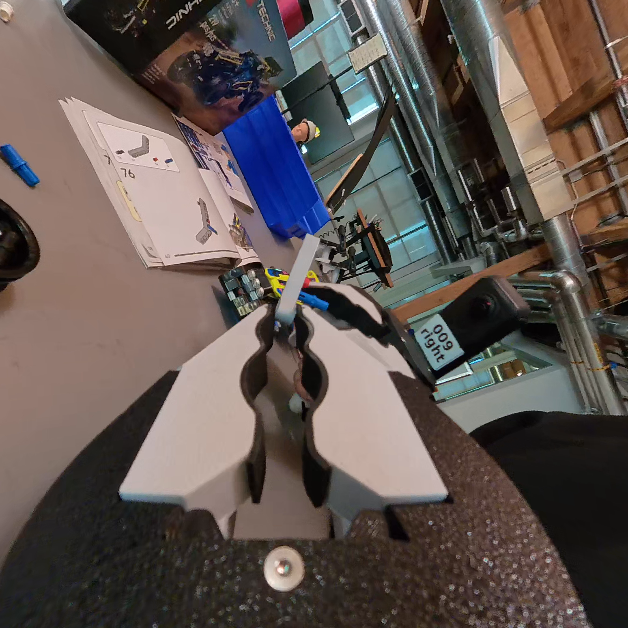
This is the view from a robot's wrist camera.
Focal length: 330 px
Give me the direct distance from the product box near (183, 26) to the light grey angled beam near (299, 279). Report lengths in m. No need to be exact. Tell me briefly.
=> The distance is about 0.28 meters.
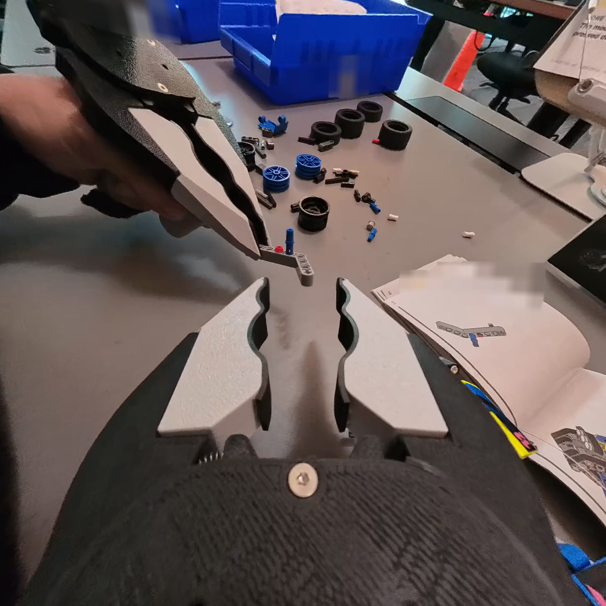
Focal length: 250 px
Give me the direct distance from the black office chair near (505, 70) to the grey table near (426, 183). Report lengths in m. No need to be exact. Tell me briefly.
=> The distance is about 2.14 meters.
